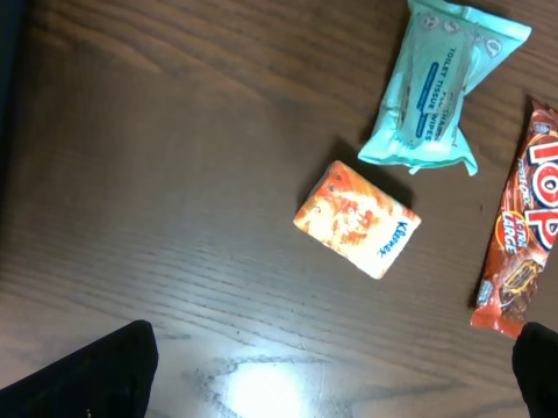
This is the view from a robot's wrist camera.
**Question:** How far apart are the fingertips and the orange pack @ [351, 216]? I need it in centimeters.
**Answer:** 16.4 cm

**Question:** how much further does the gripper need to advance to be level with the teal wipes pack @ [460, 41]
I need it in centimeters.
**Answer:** 19.2 cm

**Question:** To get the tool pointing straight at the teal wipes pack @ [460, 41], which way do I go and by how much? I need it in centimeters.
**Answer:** 8.2 cm to the right / 6.3 cm up

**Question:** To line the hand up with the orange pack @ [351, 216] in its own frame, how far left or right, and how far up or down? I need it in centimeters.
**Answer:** 1.3 cm to the right / 4.5 cm down

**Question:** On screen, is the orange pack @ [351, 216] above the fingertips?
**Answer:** yes

